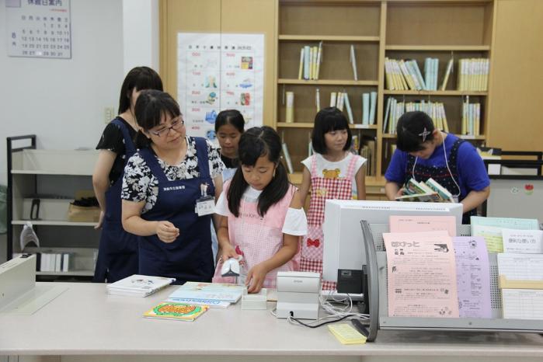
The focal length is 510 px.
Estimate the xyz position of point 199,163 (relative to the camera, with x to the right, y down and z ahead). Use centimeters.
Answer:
(-29, -7, 208)

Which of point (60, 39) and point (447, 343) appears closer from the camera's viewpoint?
point (447, 343)

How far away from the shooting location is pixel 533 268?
1.52 metres

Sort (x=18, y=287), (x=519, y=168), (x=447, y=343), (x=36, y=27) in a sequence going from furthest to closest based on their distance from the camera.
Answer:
1. (x=36, y=27)
2. (x=519, y=168)
3. (x=18, y=287)
4. (x=447, y=343)

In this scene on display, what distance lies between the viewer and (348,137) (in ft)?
9.56

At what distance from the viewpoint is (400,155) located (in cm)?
277

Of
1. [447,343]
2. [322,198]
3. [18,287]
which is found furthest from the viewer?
[322,198]

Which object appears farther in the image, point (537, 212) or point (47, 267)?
point (47, 267)

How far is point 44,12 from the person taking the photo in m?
4.36

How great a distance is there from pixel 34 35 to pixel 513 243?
165 inches

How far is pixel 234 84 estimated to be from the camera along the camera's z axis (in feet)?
13.9

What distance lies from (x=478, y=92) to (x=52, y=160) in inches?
138

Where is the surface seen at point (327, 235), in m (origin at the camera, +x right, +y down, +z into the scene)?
(0.19, 0.18, 1.71)

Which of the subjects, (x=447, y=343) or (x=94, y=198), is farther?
(x=94, y=198)

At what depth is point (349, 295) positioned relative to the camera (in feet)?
6.02

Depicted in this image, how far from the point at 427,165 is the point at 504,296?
47.3 inches

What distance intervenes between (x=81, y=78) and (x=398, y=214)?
11.8 feet

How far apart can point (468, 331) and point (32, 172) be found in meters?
3.50

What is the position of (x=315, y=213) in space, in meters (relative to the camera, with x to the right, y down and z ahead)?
(0.25, 0.18, 2.93)

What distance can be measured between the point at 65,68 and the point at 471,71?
3428mm

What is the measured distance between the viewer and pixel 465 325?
1.47m

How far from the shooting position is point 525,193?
3419mm

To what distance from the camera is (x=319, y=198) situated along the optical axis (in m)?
2.96
